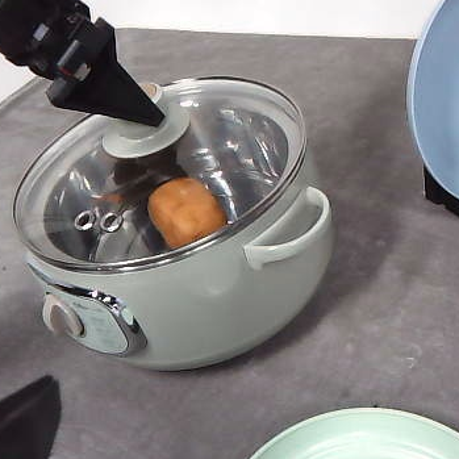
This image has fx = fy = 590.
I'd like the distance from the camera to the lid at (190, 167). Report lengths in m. It's about 0.556 m away.
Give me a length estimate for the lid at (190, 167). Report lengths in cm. 23.4 cm end to end.
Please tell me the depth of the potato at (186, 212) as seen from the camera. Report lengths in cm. It's about 48.6 cm away.
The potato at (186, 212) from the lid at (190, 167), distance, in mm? Looks like 84 mm.
